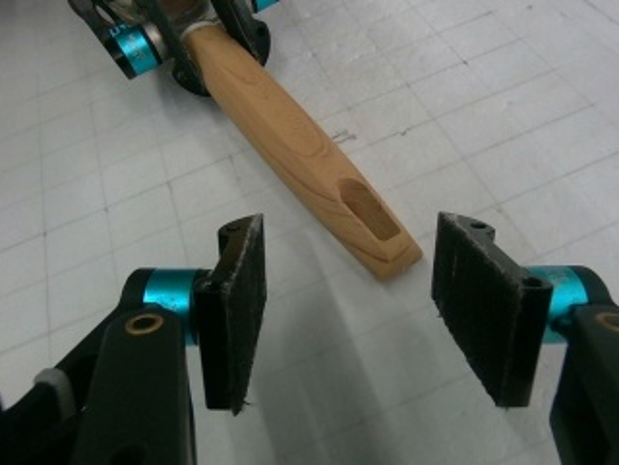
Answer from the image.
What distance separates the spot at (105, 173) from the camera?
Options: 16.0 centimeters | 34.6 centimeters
16.0 centimeters
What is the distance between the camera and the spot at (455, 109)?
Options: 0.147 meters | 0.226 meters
0.147 meters
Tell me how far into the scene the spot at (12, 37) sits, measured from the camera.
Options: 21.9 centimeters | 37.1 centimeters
21.9 centimeters
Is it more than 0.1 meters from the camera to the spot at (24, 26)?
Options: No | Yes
Yes
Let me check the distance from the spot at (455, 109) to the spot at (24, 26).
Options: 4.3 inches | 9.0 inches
9.0 inches
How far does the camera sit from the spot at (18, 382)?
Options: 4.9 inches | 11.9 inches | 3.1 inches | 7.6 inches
4.9 inches
